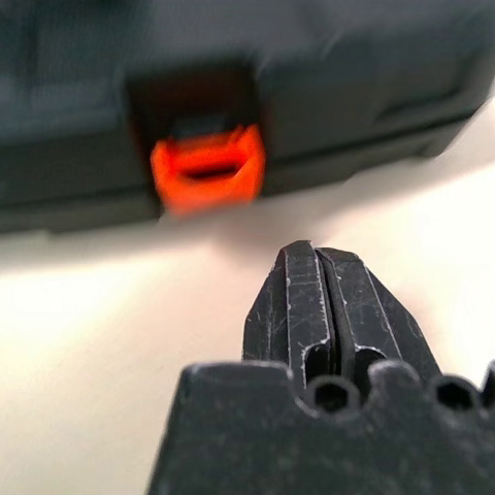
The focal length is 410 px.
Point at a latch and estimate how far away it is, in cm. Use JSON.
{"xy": [208, 165], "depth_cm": 11.6}
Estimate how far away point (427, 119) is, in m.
0.131
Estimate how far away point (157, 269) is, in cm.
13.8
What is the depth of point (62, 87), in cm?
9.9
